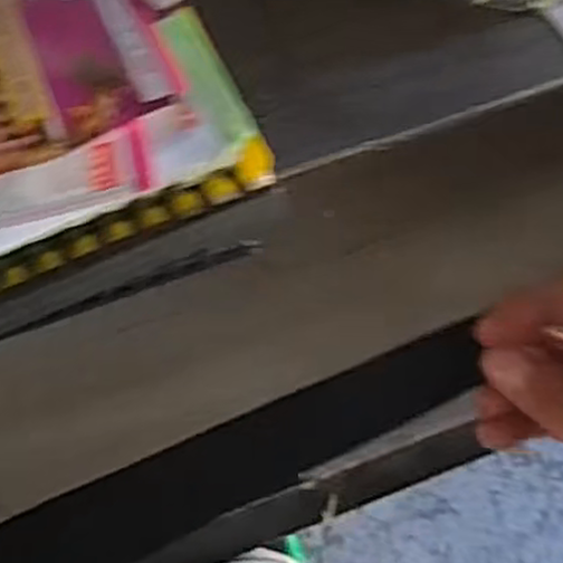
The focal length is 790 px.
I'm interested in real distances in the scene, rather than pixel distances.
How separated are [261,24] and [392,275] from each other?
14.81 inches

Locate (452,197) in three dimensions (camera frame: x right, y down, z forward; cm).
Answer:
(14.8, -7.8, 72.6)

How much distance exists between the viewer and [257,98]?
0.376 m

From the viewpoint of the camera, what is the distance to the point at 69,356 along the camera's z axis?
26.02 inches

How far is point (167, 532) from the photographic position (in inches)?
25.73

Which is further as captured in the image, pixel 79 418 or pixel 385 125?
pixel 79 418

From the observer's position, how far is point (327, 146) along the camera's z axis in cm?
37.5

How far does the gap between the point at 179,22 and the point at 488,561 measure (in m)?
1.376

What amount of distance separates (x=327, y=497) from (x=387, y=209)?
23.5 cm

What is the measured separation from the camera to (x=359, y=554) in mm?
1465

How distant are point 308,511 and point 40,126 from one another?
0.489m

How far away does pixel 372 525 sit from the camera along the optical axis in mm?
1472

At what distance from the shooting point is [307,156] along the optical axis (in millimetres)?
372

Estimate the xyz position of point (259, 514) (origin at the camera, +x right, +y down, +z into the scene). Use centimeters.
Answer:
(-2.1, 17.3, 65.9)

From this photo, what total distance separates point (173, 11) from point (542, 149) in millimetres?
532

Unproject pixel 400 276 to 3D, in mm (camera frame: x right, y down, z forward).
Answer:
(101, -9, 727)

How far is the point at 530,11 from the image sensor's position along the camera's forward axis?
1.302 feet

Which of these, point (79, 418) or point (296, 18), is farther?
point (79, 418)

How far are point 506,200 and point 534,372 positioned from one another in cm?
43.0

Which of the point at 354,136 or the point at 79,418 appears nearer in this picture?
the point at 354,136

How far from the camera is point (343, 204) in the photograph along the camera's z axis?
2.205 feet
